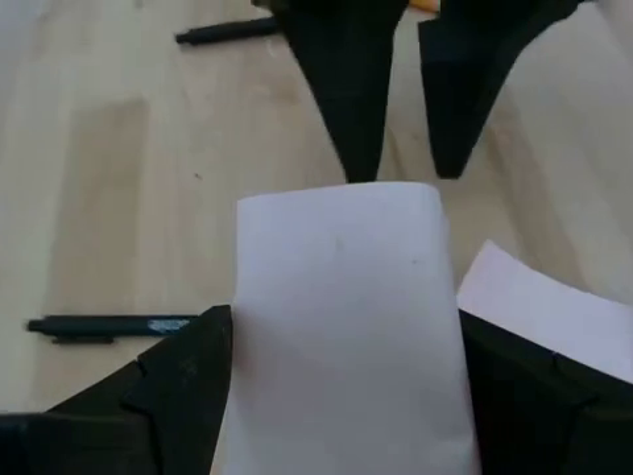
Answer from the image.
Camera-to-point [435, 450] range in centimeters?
8.3
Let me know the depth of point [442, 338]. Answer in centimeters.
8.9
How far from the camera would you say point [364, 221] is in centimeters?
10.4
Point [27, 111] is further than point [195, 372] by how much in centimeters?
18.8
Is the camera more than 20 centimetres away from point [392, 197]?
no
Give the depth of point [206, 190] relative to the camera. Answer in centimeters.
22.9
